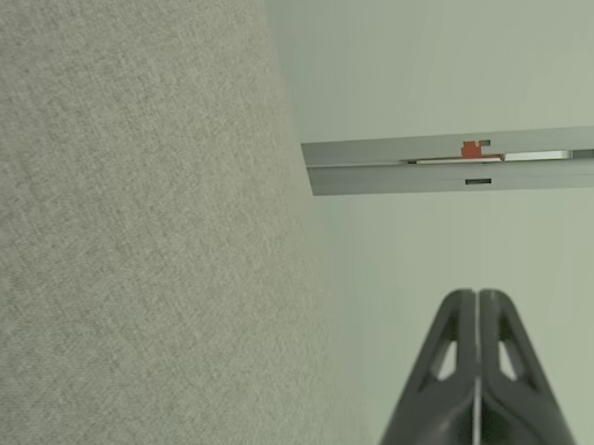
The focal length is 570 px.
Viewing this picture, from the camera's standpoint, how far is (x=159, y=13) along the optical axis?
0.278 m

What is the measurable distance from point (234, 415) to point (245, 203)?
0.383 feet

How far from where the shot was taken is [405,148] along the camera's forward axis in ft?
2.430

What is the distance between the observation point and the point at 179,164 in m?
0.281

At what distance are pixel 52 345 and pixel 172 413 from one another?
71 mm

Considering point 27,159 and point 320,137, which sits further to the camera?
point 320,137

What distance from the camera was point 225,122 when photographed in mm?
325

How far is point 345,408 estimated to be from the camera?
495 mm

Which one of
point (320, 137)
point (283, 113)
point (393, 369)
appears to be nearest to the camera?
point (283, 113)

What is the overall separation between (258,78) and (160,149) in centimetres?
12.7

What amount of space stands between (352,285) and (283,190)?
1.590ft

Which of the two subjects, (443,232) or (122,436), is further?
(443,232)

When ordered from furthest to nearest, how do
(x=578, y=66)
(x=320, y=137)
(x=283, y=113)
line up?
1. (x=320, y=137)
2. (x=578, y=66)
3. (x=283, y=113)

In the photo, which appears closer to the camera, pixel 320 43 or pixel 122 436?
pixel 122 436

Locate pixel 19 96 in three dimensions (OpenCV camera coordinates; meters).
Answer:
(-0.083, -0.038, 0.204)

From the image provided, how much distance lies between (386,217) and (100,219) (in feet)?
1.949

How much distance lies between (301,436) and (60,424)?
212 millimetres

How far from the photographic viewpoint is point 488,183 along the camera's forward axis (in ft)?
2.381

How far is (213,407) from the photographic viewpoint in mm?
288

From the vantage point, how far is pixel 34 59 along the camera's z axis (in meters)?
0.210

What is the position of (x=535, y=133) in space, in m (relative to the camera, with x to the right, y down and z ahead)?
(0.298, -0.118, 0.678)

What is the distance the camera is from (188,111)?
29.3 cm

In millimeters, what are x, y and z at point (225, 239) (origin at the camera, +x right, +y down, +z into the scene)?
(-35, 9, 313)
